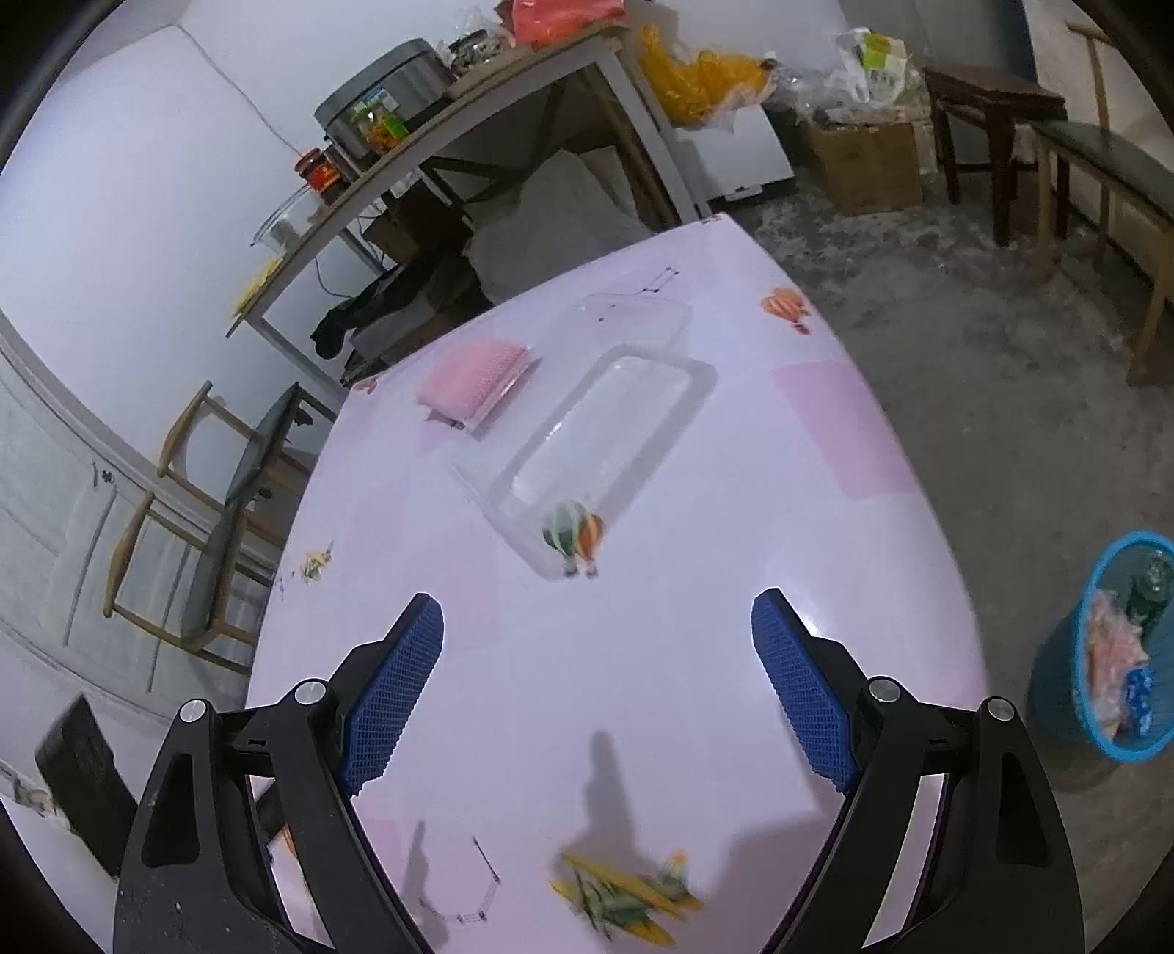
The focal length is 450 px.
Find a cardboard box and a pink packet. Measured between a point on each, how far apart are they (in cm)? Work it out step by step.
Cardboard box: at (866, 158), depth ≈ 80.7 cm
Pink packet: at (473, 378), depth ≈ 35.5 cm
Difference in the image plane ≈ 113.3 cm
Depth difference = 80.7 - 35.5 = 45.2 cm
Total distance = sqrt(difference in the image plane^2 + depth difference^2) = sqrt(113.3^2 + 45.2^2) = 122.0 cm
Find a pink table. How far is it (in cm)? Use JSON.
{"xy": [698, 630], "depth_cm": 18.8}
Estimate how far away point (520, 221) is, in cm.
108.2
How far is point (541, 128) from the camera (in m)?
1.206
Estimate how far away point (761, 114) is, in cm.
99.3
